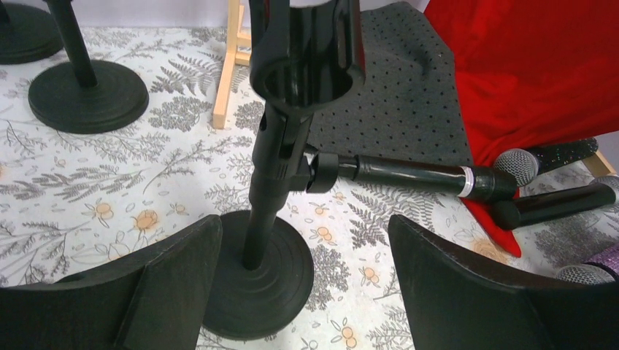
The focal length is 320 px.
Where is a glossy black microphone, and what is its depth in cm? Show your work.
Location: (540, 208)
Opposite edges: (553, 192), (559, 218)
Span in the image = sqrt((559 - 553)^2 + (218 - 192)^2) = 27 px
Physical span ≈ 3.3 cm
Distance = focal length * physical span / span in the image = 320 * 3.3 / 27 = 39.1 cm
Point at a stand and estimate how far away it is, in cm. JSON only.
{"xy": [93, 105], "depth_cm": 32.3}
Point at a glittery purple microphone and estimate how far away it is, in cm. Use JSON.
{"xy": [596, 271], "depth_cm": 31.3}
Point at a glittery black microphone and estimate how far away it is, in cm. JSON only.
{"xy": [531, 162], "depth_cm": 39.3}
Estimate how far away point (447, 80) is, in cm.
43.6
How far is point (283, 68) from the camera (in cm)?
9.9
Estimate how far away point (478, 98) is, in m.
0.486
